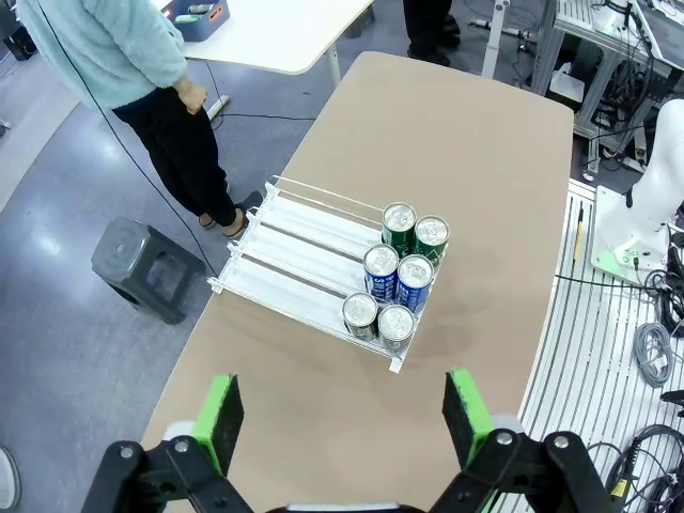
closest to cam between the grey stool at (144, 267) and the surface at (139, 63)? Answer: surface at (139, 63)
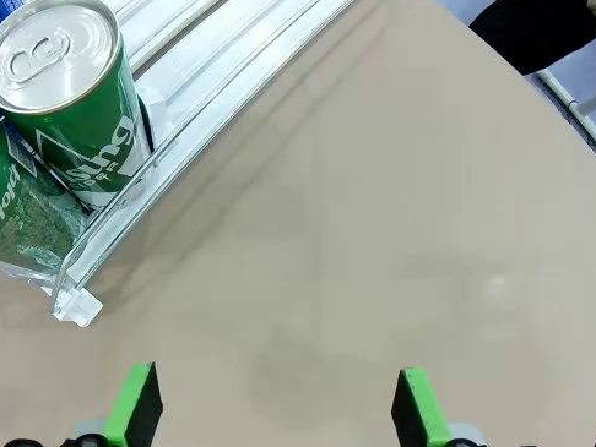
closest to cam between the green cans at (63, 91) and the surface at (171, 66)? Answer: green cans at (63, 91)
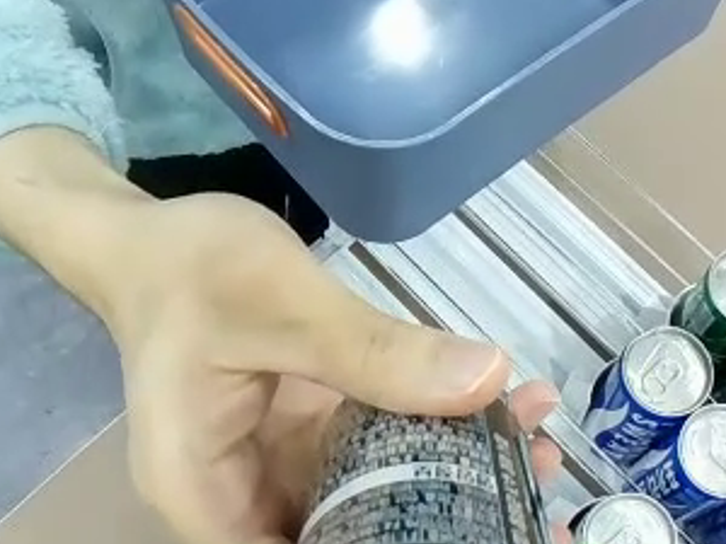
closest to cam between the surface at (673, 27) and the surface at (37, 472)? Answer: surface at (673, 27)
